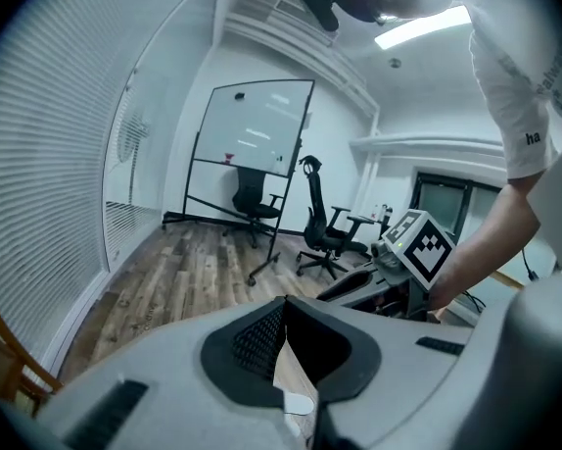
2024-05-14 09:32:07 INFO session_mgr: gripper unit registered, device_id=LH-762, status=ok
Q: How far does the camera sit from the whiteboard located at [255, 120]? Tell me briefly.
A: About 115.1 cm from the camera.
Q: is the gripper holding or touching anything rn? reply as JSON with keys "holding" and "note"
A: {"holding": null, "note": "no object clearly gripped between the jaws"}
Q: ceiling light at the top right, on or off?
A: on
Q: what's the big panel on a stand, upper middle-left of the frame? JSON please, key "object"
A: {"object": "whiteboard"}
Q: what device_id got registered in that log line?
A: LH-762
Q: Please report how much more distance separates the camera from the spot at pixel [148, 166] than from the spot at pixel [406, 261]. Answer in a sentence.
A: I'd say 81.4 cm.
